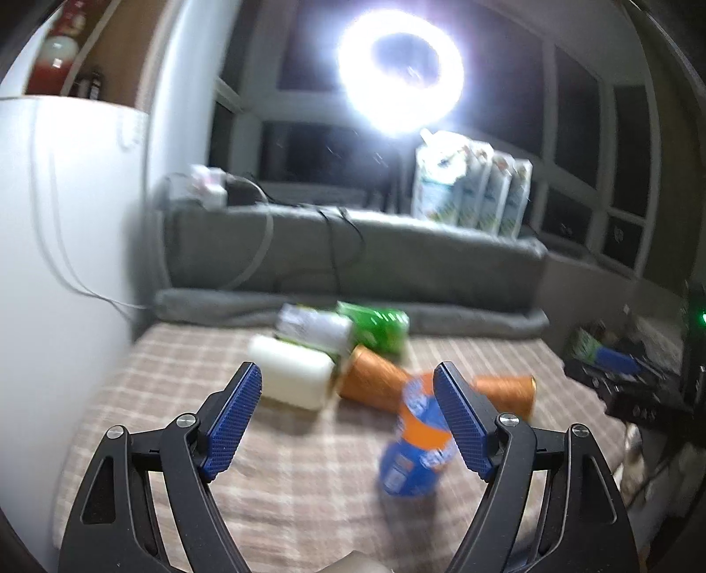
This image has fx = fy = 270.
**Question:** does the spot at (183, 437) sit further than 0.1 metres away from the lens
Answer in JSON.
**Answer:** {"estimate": false}

